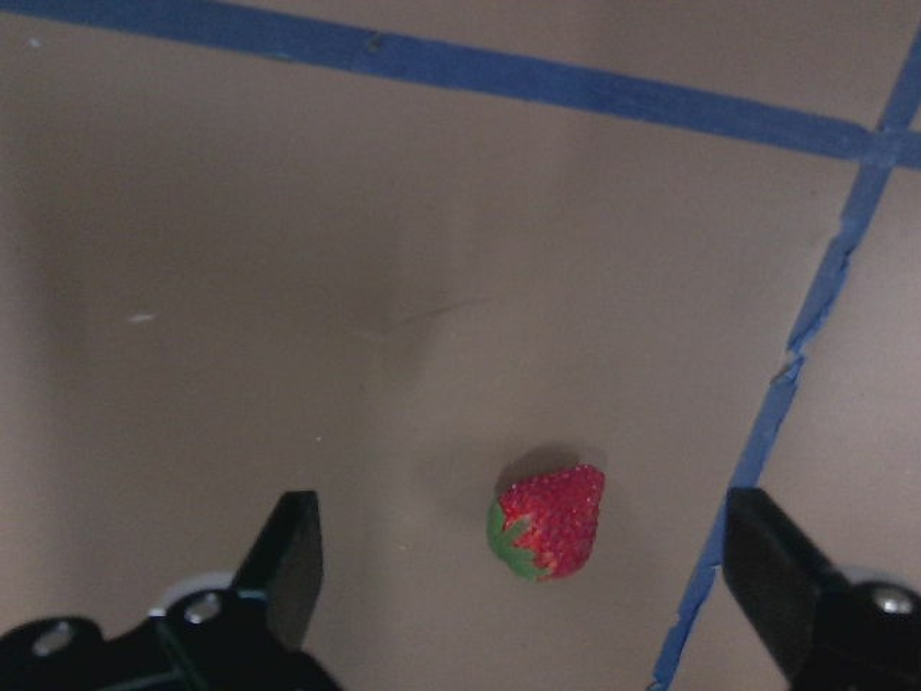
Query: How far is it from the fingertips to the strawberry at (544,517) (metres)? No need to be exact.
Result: 0.03 m
